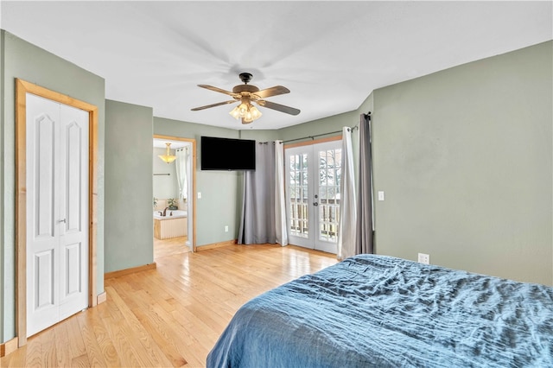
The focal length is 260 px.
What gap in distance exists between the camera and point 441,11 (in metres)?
1.80

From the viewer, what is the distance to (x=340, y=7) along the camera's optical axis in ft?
5.71

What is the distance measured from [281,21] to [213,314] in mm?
2678

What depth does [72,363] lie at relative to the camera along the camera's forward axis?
188 cm

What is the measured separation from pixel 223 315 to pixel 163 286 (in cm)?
118

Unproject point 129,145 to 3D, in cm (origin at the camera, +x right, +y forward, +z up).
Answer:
(-211, 368, 55)

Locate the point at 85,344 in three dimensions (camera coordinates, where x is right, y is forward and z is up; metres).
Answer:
(-1.57, 2.11, -1.31)

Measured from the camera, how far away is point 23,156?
2.10 metres

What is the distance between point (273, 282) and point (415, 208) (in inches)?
78.1

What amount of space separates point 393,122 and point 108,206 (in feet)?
12.9

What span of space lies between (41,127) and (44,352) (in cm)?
186

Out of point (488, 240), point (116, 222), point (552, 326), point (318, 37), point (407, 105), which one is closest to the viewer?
point (552, 326)

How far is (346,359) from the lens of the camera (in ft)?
3.11

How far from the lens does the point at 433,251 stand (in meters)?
2.82

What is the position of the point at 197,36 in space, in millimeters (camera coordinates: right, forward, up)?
(-634, 2057, 1180)

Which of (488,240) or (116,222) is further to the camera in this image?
(116,222)

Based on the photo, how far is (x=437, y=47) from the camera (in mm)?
2273

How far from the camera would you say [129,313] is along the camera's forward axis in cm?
260

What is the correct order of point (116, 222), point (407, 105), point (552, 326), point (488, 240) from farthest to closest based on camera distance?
point (116, 222) > point (407, 105) > point (488, 240) > point (552, 326)

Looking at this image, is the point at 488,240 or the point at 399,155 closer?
the point at 488,240

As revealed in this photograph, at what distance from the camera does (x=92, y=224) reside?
2.75m

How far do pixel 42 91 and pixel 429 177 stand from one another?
3.86 m

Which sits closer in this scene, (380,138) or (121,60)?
(121,60)
